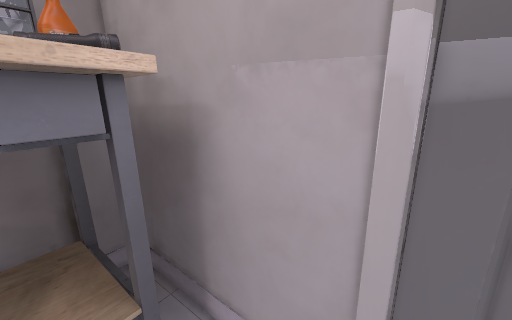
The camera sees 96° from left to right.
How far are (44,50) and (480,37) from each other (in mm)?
619

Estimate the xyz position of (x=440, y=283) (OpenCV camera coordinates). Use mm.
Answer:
(302, 202, 383)

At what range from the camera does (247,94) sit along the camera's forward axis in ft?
1.828

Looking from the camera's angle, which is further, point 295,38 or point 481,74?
point 295,38

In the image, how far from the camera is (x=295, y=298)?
23.55 inches

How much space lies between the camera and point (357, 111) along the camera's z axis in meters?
0.411

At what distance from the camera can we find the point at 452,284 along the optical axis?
0.372m

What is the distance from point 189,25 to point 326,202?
0.578 m

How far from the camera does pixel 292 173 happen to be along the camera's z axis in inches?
20.62

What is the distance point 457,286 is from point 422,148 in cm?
22.6

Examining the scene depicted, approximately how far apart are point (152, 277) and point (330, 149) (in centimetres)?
57.8

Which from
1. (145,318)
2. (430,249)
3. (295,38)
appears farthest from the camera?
(145,318)

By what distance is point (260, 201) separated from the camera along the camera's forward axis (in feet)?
1.981

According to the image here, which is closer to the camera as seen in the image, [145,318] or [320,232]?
[320,232]

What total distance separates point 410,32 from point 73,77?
1.878 feet

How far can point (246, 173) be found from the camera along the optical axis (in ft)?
2.016

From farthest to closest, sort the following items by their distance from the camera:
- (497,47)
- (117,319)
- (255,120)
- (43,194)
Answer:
(43,194)
(117,319)
(255,120)
(497,47)

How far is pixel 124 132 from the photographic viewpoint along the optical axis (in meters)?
0.527

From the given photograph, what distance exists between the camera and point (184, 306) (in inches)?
36.11

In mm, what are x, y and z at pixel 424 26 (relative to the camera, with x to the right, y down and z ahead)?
(230, -182, 318)

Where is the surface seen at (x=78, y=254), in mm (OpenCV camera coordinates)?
(-648, 345, 852)

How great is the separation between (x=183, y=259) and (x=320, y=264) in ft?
2.040

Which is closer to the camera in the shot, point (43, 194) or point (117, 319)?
point (117, 319)
